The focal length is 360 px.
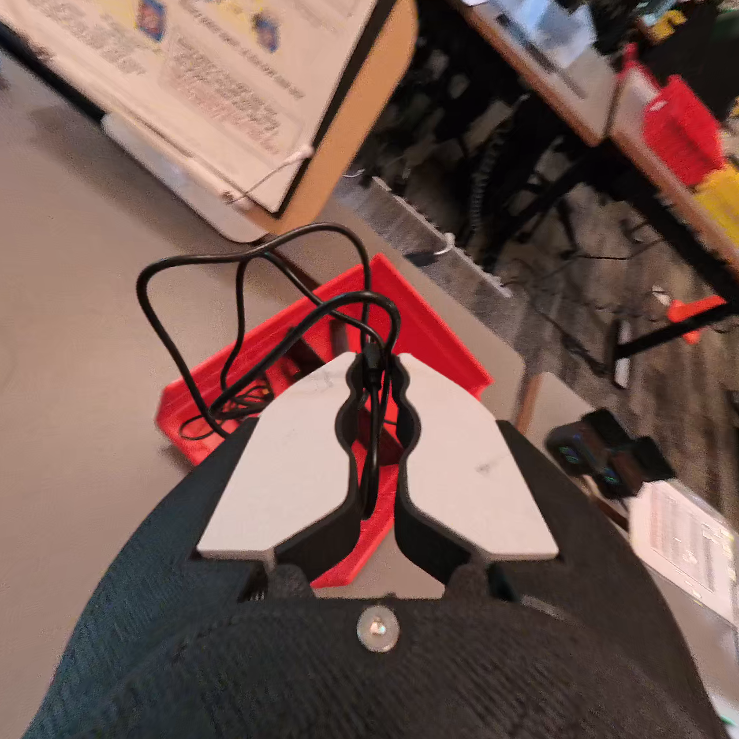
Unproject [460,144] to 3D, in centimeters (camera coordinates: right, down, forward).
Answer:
(51.6, -125.4, 202.3)

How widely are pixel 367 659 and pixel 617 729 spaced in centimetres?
3.0

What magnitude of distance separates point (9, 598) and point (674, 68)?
2.757 meters

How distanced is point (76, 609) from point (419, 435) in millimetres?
357

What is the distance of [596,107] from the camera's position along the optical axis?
51.39 inches

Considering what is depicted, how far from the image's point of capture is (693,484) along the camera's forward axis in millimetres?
1985

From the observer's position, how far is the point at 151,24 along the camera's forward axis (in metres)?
0.322

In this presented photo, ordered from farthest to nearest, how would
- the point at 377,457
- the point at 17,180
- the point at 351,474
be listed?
the point at 17,180 > the point at 377,457 > the point at 351,474

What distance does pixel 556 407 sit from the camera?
1.977 ft

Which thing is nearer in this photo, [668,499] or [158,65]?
[158,65]

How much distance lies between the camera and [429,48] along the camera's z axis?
1.606 m

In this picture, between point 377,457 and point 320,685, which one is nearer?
point 320,685

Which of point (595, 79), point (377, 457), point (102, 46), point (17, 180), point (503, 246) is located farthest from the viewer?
point (503, 246)

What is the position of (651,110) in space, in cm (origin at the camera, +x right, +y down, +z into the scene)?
(105.0, -95.8, 132.4)

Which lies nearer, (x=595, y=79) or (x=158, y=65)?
(x=158, y=65)

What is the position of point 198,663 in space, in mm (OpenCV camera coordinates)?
(-22, 39, 46)

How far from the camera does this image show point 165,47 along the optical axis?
12.91 inches

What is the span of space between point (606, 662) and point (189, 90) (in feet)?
1.508

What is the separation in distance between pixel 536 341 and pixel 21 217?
6.224 feet

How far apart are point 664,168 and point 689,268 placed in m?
2.844

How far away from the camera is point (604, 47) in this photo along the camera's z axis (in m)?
1.917

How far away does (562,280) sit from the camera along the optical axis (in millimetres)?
2174

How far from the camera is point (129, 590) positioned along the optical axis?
5.8 centimetres
